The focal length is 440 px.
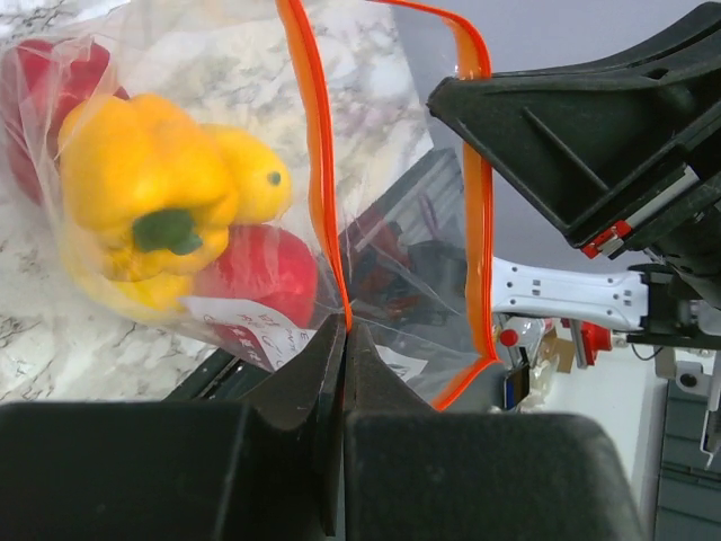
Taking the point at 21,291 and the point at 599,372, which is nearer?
the point at 21,291

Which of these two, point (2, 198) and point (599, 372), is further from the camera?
point (599, 372)

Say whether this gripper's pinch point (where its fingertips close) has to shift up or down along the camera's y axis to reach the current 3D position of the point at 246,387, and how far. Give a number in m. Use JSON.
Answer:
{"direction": "down", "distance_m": 0.088}

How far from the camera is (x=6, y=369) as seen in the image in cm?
27.7

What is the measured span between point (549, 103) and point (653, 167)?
49 millimetres

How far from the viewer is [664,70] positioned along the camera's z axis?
0.162 meters

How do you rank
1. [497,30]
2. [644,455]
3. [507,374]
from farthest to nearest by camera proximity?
1. [644,455]
2. [507,374]
3. [497,30]

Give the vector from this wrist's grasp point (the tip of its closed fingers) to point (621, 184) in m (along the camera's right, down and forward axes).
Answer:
(0.111, -0.056, 0.028)

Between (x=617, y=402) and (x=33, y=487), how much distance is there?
2.972 meters

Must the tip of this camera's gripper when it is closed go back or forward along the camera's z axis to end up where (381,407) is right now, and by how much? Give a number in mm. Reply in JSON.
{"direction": "back", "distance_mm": 72}

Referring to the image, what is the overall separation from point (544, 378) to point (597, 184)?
270.6 cm

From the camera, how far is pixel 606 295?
1.537 feet

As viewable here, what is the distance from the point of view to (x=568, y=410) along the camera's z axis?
2.631m

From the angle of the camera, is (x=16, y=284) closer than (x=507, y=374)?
Yes

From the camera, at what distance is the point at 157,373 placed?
0.353 meters

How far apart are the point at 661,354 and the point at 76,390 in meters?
0.860

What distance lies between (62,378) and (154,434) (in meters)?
0.335

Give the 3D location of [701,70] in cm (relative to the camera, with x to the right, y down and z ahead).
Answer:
(11.9, -7.3, 15.4)

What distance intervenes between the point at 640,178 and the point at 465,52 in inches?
3.37

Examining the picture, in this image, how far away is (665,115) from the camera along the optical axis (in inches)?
6.63

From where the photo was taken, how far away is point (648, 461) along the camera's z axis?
7.234 feet

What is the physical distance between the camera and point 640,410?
240.5cm

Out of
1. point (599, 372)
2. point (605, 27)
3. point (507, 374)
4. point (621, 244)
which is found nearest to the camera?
point (621, 244)

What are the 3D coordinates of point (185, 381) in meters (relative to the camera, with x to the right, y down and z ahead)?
(-0.152, 0.090, 0.373)

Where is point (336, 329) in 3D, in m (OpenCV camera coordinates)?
(-0.008, 0.016, 0.130)

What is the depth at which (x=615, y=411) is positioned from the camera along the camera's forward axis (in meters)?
2.474

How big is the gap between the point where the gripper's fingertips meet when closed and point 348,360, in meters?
0.044
